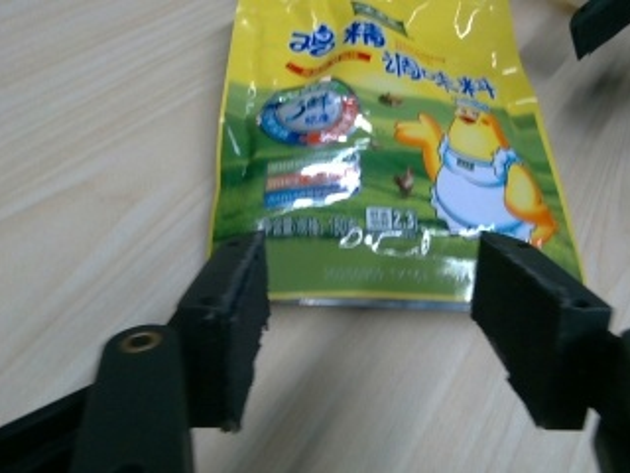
the spot at (554, 111) vs the spot at (125, 225) farther: the spot at (554, 111)
distance between the spot at (554, 111) and the spot at (560, 184): 2.7 inches
the spot at (221, 300) depth estimate: 2.9 inches
